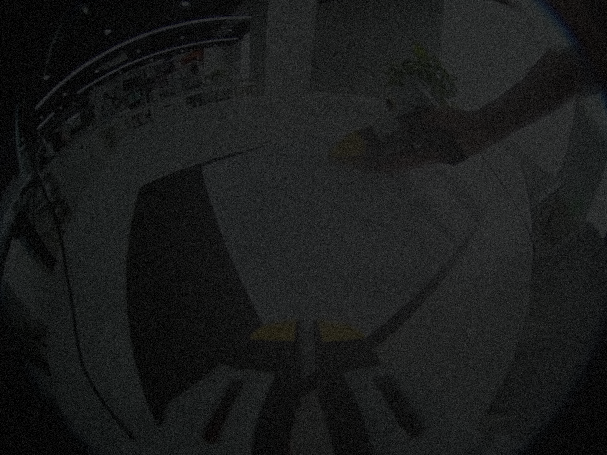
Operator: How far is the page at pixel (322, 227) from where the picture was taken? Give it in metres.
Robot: 0.183 m
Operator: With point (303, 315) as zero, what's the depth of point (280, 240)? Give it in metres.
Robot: 0.046 m
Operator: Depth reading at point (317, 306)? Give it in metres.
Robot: 0.131 m
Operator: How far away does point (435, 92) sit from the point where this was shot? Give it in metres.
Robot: 0.499 m
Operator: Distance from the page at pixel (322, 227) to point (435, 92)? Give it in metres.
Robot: 0.758 m
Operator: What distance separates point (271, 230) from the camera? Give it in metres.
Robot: 0.179 m
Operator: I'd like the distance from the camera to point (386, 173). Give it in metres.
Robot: 0.254 m
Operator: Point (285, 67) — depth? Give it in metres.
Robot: 2.114 m
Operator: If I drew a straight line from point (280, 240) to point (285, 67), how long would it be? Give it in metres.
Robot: 2.967 m
